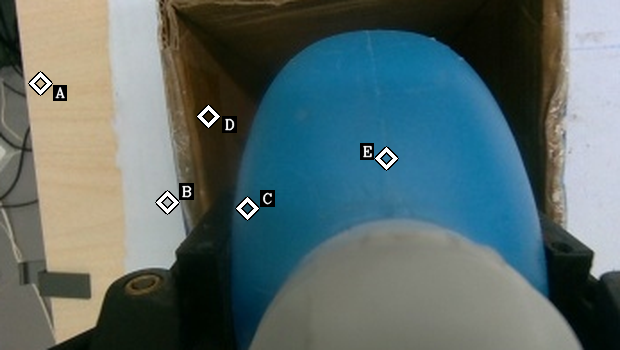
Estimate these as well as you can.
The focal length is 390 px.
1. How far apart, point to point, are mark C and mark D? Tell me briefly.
Just about 4.5 cm.
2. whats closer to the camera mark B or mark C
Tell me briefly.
I'd say mark C.
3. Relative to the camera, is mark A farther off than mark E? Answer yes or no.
yes
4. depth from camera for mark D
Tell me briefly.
12.0 cm or so.
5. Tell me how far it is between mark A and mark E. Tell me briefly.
33.0 cm or so.
